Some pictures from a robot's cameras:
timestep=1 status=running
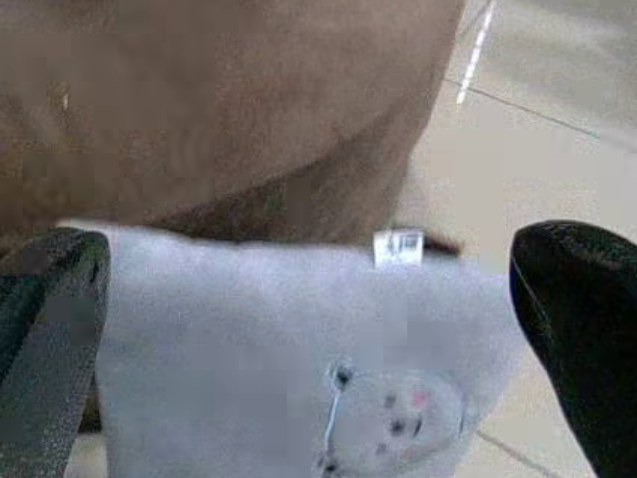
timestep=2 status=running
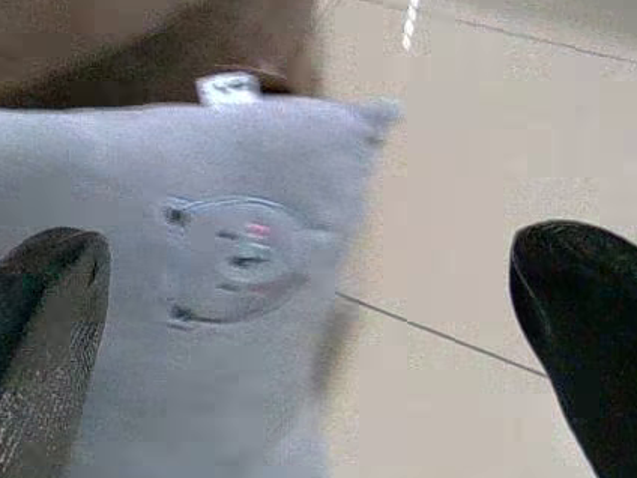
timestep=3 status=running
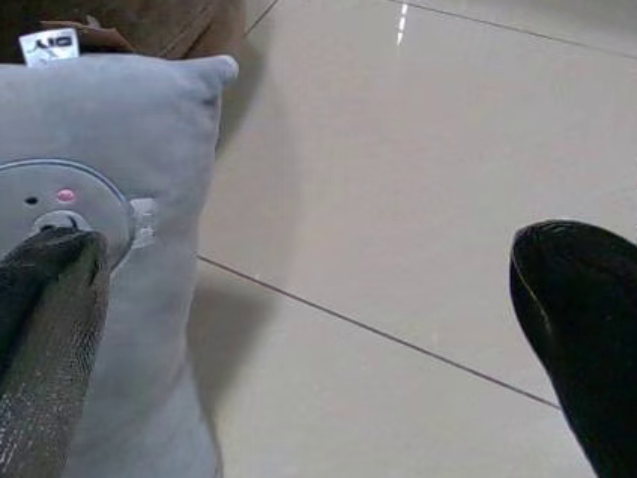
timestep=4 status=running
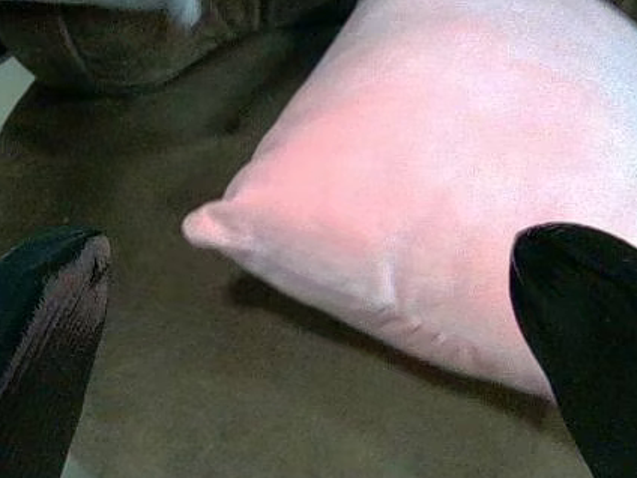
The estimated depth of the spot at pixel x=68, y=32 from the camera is 17.6 inches.
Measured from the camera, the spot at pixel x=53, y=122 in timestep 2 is 12.7 inches away.
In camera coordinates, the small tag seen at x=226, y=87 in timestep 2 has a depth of 13.8 inches.
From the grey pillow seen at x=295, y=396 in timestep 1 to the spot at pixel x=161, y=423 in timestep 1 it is 3.1 inches.
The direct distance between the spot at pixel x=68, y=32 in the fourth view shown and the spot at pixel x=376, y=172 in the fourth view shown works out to 11.2 inches.
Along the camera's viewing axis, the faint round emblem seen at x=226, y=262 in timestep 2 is 13.2 inches out.
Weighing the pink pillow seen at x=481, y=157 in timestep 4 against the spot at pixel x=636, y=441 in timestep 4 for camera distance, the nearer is the spot at pixel x=636, y=441 in timestep 4.
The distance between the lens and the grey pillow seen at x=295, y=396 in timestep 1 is 13.4 inches.
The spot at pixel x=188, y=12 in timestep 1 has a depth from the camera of 16.3 inches.
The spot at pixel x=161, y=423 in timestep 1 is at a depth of 13.8 inches.
